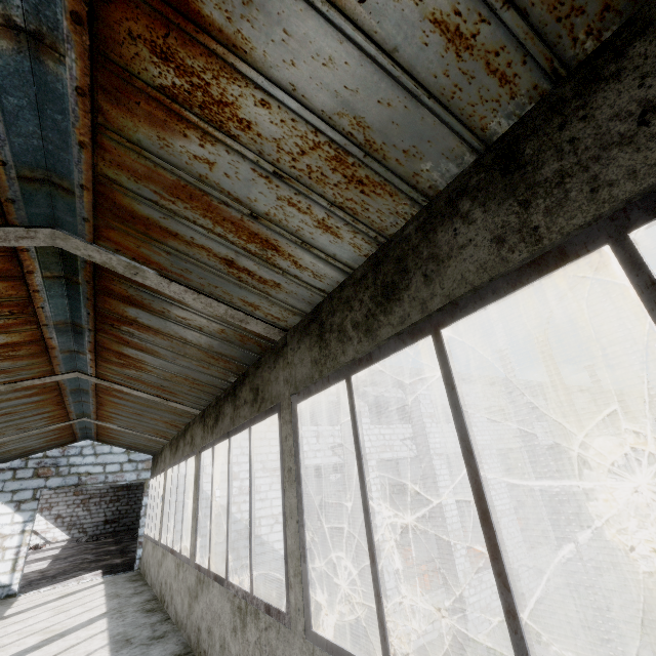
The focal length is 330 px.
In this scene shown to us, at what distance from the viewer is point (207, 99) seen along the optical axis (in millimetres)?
1441

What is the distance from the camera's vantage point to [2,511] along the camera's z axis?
26.3ft

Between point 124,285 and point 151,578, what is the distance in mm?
7639

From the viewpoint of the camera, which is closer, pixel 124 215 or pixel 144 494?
pixel 124 215

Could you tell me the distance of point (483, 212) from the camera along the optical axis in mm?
1386

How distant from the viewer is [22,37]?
134 cm

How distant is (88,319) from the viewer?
3.31m

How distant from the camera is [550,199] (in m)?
1.16

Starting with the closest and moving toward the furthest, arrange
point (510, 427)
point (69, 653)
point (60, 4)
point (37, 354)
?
point (60, 4) < point (37, 354) < point (69, 653) < point (510, 427)

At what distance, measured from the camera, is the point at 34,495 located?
8.41m

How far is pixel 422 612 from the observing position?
12625 mm

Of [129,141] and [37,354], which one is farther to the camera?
[37,354]

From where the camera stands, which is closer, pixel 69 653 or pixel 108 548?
pixel 69 653

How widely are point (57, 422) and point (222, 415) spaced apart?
4.93m

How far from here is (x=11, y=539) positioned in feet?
26.0

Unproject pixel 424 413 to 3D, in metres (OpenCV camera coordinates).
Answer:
(5.06, 4.47, 17.12)

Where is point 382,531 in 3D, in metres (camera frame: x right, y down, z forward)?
(2.20, 8.15, 13.13)

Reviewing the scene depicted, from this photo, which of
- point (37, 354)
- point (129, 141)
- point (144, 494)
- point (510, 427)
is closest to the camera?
point (129, 141)

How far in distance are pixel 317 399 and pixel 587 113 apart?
1355 cm

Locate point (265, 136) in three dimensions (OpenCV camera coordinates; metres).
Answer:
(-0.29, -0.89, 1.54)

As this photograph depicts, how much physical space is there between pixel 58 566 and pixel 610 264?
721 inches

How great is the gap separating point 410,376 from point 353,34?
1749 centimetres

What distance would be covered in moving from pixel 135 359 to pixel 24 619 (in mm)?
6072
